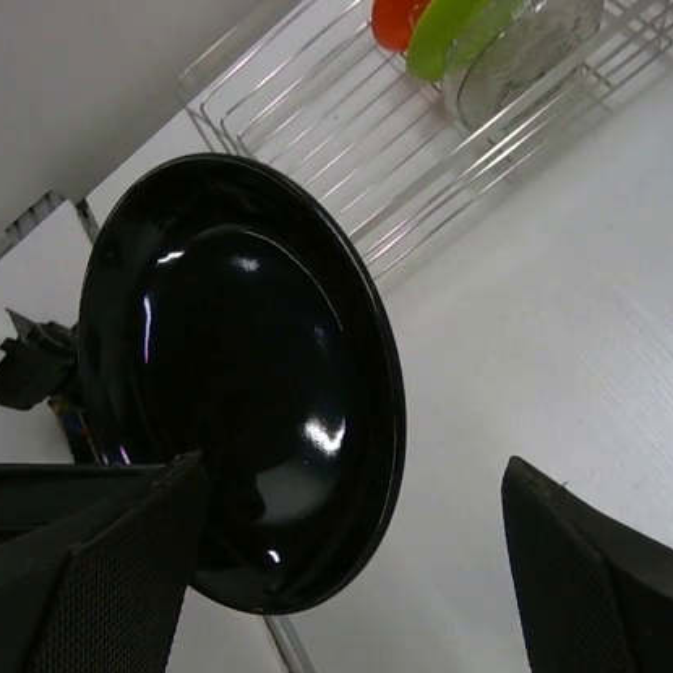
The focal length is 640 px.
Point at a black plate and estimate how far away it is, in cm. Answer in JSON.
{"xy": [237, 339], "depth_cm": 21.9}
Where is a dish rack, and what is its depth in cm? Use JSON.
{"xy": [312, 101], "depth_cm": 73.0}
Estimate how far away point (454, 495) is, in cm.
52.6
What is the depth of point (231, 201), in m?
0.198
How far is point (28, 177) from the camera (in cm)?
82.2
